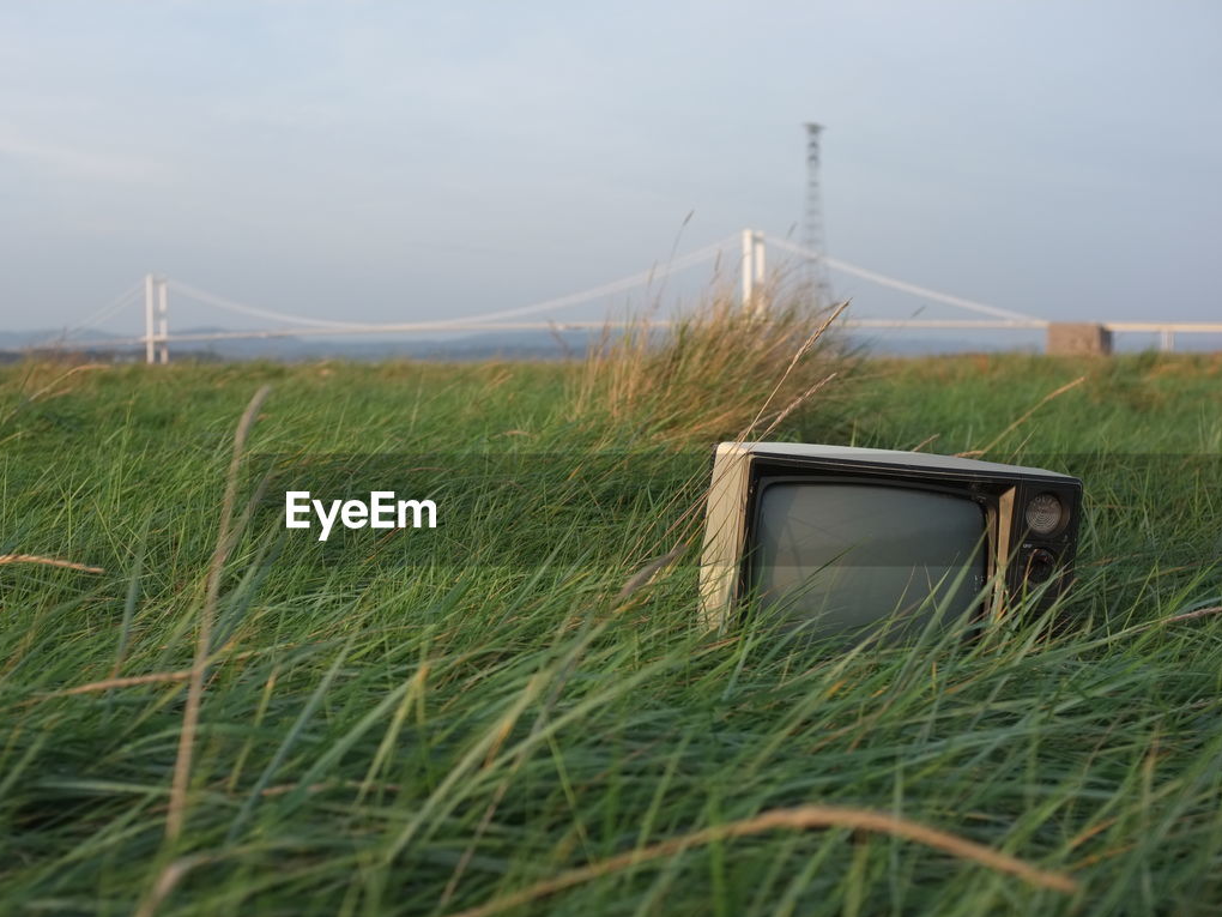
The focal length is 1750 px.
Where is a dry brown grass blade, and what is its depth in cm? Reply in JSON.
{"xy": [209, 615], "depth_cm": 142.5}
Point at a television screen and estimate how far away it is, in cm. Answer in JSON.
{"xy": [866, 553], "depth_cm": 208.9}
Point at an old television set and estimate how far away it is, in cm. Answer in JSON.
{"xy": [879, 537], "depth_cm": 208.9}
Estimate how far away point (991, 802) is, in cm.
154.6
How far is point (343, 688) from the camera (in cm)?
166.5
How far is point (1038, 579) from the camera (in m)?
2.049
